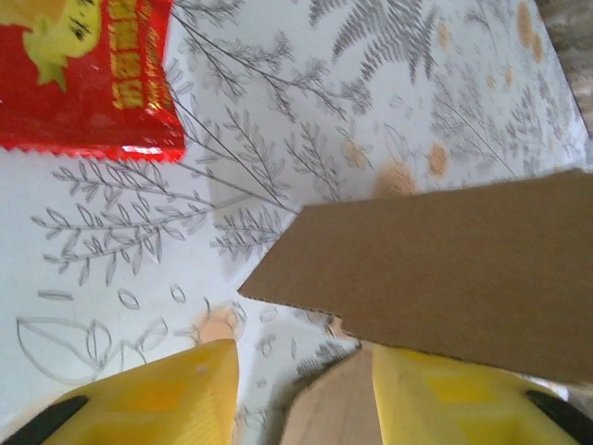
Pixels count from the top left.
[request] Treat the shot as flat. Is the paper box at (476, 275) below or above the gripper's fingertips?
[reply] above
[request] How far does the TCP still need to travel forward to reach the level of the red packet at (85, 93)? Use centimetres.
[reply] 2.6 centimetres
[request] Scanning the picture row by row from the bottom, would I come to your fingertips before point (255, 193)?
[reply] yes
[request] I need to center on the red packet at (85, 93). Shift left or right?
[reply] left
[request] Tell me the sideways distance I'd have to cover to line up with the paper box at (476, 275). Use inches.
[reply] right by 1.6 inches
